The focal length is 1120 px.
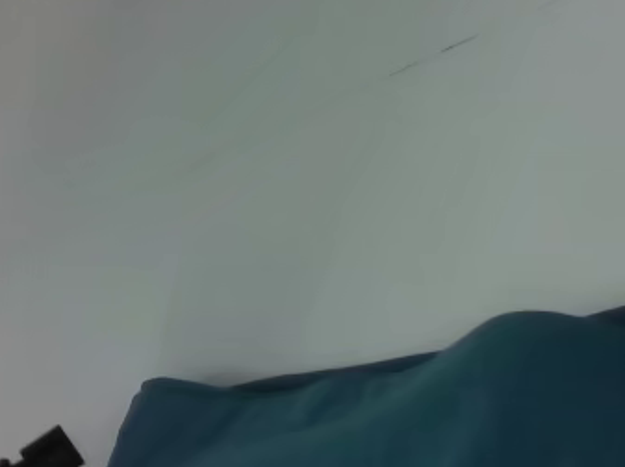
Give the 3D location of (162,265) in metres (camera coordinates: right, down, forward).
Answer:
(-0.072, 0.016, 0.535)

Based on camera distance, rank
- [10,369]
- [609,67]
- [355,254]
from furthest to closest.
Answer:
[10,369] > [355,254] > [609,67]

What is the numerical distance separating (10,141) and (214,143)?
28.4 cm

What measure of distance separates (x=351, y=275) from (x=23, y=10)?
1.889ft

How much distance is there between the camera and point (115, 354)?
531mm

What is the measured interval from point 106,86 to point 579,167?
1.330ft

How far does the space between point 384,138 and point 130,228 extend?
18.6 centimetres

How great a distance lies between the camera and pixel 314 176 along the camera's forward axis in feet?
1.545

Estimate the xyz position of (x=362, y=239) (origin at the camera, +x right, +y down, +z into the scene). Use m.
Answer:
(0.019, 0.002, 0.425)

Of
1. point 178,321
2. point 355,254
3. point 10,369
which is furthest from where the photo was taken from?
point 10,369

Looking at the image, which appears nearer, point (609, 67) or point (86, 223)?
point (609, 67)

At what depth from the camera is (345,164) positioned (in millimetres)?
457

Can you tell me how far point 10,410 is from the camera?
58.9 cm

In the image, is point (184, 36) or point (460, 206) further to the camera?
point (184, 36)

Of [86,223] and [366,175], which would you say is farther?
[86,223]

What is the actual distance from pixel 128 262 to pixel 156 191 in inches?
1.57

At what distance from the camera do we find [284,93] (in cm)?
52.3

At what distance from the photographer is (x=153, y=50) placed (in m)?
0.664

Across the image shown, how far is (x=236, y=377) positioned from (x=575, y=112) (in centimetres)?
16.9

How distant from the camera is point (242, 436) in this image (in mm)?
418

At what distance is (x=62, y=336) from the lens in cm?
58.4

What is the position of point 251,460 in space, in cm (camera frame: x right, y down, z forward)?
(-2.2, 8.0, 39.7)

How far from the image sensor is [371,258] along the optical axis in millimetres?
416
